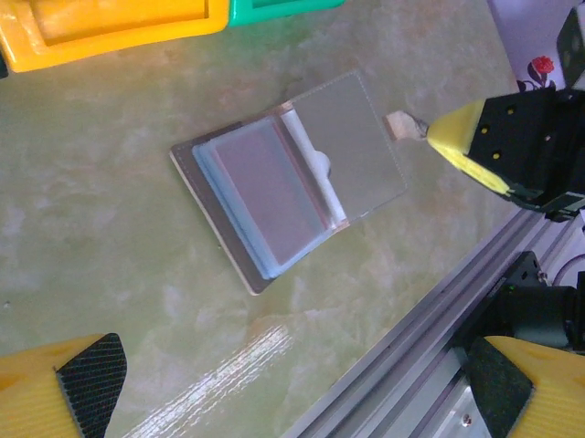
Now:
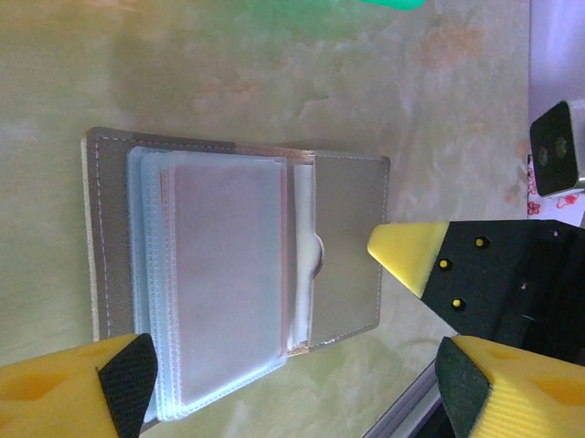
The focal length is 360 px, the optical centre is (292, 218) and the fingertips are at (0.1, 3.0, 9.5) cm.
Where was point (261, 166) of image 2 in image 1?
[259, 126]
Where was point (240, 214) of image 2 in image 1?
[262, 159]
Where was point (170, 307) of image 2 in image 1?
[249, 219]
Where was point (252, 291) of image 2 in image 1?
[290, 197]
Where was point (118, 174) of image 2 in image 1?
[193, 163]
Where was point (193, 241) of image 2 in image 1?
[244, 182]
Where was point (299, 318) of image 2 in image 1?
[332, 206]
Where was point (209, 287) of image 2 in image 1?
[264, 204]
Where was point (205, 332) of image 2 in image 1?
[274, 228]
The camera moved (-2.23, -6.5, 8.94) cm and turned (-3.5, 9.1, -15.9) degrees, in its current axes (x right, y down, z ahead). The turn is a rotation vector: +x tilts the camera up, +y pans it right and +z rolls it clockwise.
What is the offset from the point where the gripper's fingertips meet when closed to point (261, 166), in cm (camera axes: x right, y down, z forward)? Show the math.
Same point in image 1: (259, 126)
Lens distortion: small
Without the rotation = (259, 126) rotated by (3.5, -9.1, 15.9) degrees = (231, 86)
Parallax in y = 86 − 166 = -80 px
Pixels from centre = 86 − 218 = -132 px
Depth = (focal length × move down − pixels from centre × move ahead) / parallax = (360 × (-6.5) − (-132) × 8.94) / (-80) = (-2340 − (-1180.08)) / (-80) = -1159.92 / (-80) = 14.5 cm
Right of the camera = (x − centre x) × depth / focal length = (261 − 292) × 14.5 / 360 = -1.2 cm
Down from the camera = (y − centre y) × depth / focal length = (166 − 218) × 14.5 / 360 = -2.1 cm
Offset = (right, down, depth) − fingertips = (-1.2, -2.1, 14.5) − (0.1, 3.0, 9.5) = (-1.3, -5.1, 5.0) cm
Between the fingers? no
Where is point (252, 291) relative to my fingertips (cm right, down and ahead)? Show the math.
Same point in image 1: (290, 197)
Lens distortion: small
Without the rotation = (290, 197) rotated by (3.5, -9.1, 15.9) degrees = (242, 167)
Parallax in y = 167 − 291 = -124 px
Pixels from centre = 167 − 218 = -51 px
Depth = (focal length × move down − pixels from centre × move ahead) / parallax = (360 × (-6.5) − (-51) × 8.94) / (-124) = (-2340 − (-455.94)) / (-124) = -1884.06 / (-124) = 15.2 cm
Right of the camera = (x − centre x) × depth / focal length = (252 − 292) × 15.2 / 360 = -1.7 cm
Down from the camera = (y − centre y) × depth / focal length = (291 − 218) × 15.2 / 360 = 3.1 cm
Offset = (right, down, depth) − fingertips = (-1.7, 3.1, 15.2) − (0.1, 3.0, 9.5) = (-1.8, 0.1, 5.7) cm
Between the fingers? no
